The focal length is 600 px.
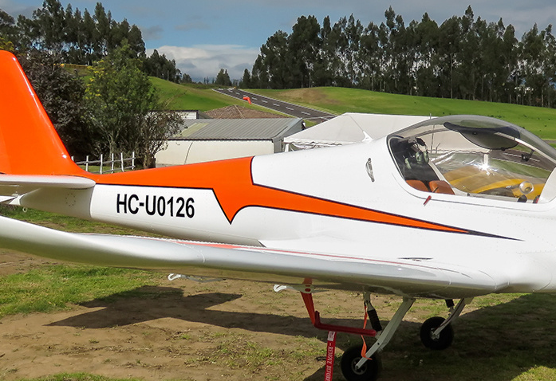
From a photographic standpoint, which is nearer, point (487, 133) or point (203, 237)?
point (487, 133)

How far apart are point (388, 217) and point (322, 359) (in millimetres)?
1946

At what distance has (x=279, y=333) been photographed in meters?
7.73

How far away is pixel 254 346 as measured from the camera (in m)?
7.20

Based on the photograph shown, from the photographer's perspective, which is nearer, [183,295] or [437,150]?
[437,150]

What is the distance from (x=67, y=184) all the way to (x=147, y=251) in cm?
429

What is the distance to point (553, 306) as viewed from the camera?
9.09 metres

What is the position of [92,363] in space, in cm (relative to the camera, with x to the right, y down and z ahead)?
(-194, 184, 660)

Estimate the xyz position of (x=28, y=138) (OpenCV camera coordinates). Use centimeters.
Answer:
(-330, -69, 854)

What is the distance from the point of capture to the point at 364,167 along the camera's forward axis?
6.12 m

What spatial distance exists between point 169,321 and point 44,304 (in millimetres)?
1927

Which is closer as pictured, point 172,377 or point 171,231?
point 172,377

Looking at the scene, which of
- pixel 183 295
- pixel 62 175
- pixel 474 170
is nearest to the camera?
pixel 474 170

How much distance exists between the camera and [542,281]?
5.28 meters

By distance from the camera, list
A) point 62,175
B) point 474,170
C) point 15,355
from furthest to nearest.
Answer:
point 62,175
point 15,355
point 474,170

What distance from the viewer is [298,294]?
987 cm

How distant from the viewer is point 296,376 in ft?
20.4

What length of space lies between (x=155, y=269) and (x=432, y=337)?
4.23 meters

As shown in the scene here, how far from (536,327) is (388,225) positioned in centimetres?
357

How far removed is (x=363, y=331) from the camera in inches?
219

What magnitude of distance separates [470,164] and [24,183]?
5.13m

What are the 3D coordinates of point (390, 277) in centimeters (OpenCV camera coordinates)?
(89, 69, 468)

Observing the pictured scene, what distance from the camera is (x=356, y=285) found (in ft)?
17.0
